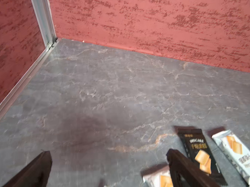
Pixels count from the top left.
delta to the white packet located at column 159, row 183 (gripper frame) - Right by 7.5 cm, down by 11.6 cm, forward by 4.0 cm
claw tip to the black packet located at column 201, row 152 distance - 21.4 cm
